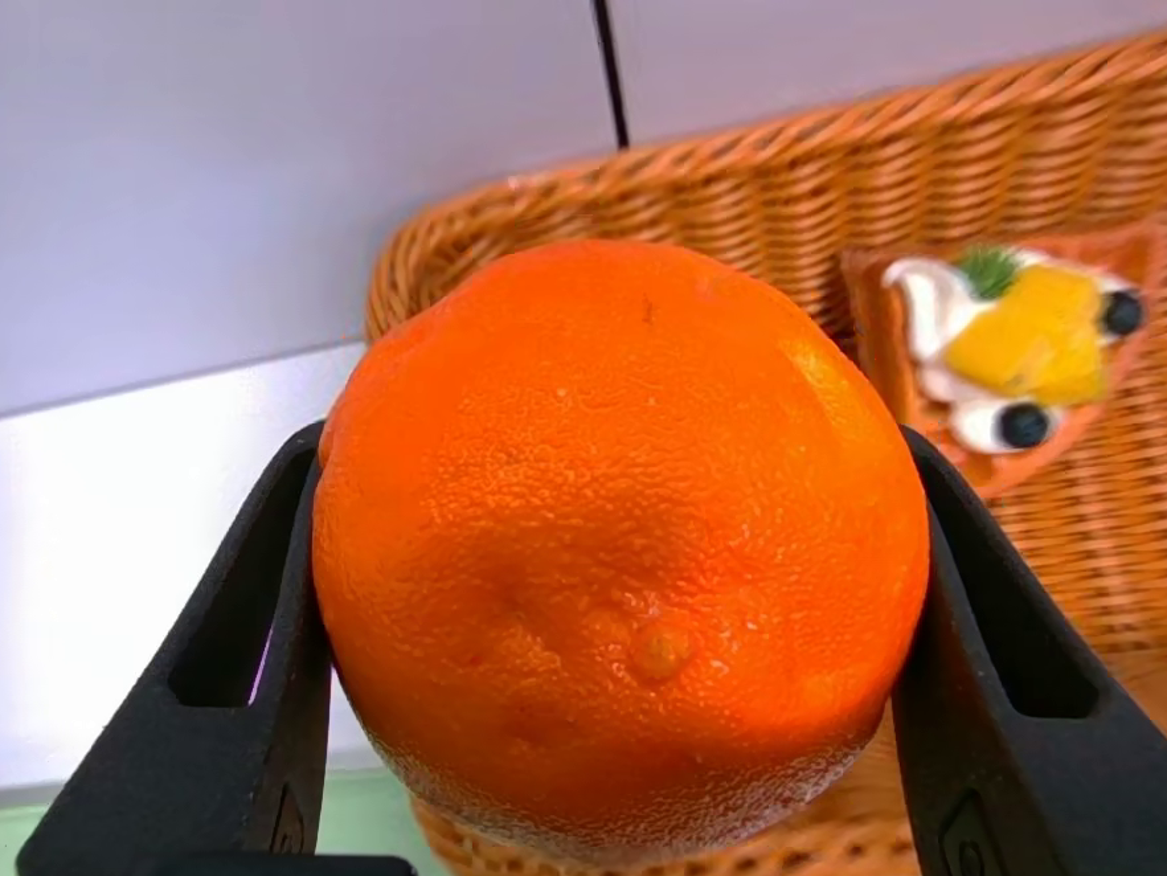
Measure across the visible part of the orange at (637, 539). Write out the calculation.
Actual size ≈ 6.2 cm
Edges: (366, 728), (866, 381)
Size in pixels = √((866 - 366)² + (728 - 381)²) = 609 px
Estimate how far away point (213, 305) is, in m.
0.312
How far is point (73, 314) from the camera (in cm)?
30.8
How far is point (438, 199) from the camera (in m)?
0.263
